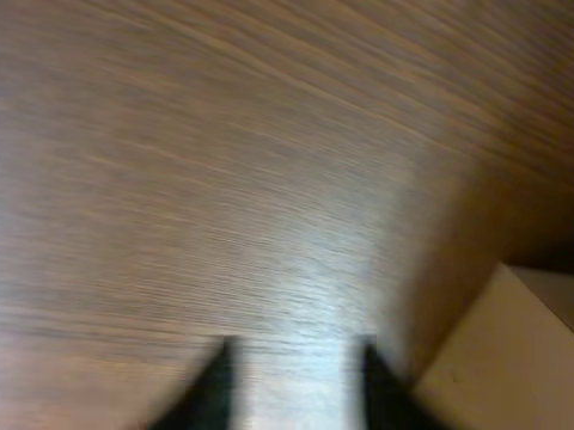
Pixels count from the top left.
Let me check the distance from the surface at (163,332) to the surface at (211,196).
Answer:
Approx. 89 mm
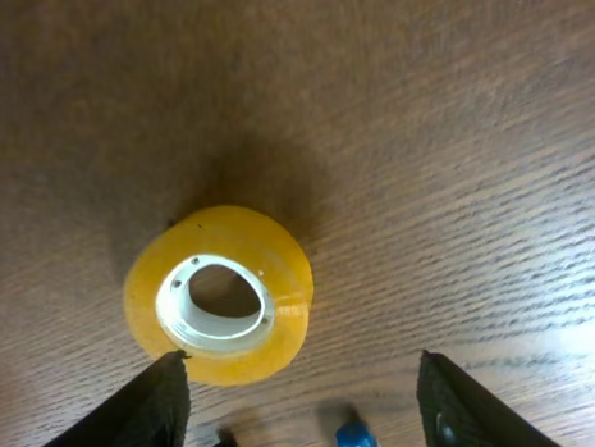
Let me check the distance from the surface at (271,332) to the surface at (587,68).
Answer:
Approx. 115 mm
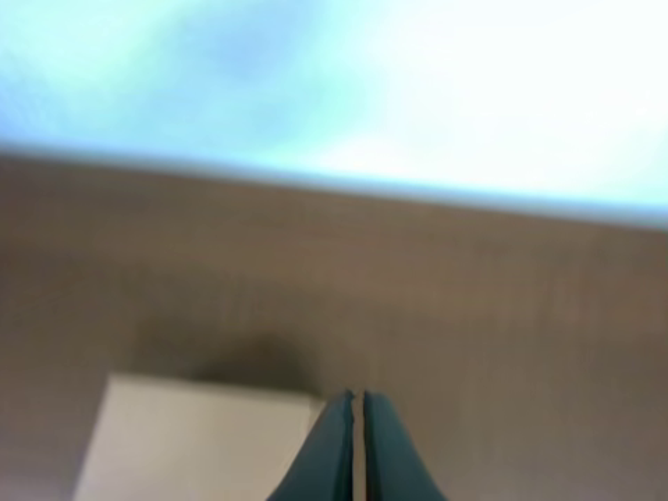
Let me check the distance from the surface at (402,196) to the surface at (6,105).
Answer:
Approx. 550 mm
